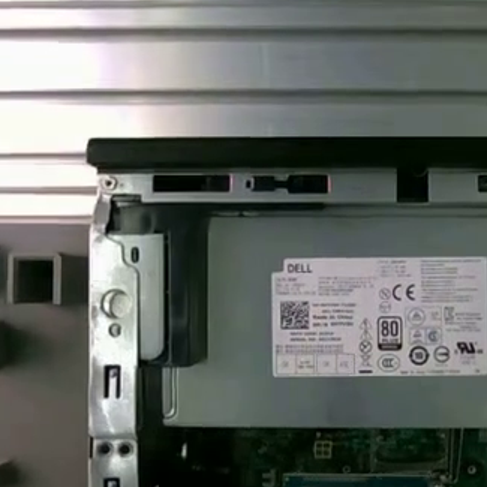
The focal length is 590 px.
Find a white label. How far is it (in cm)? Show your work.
Location: (349, 316)
Edge pixels: (379, 257), (381, 374)
Size in pixels = √((381 - 379)² + (374 - 257)²) = 117 px
Actual size ≈ 4.2 cm
Distance = focal length · actual size / size in pixels = 590 · 4.2 / 117 = 21.2 cm
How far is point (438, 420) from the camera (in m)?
0.214
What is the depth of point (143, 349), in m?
0.202
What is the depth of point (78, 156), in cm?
37.3
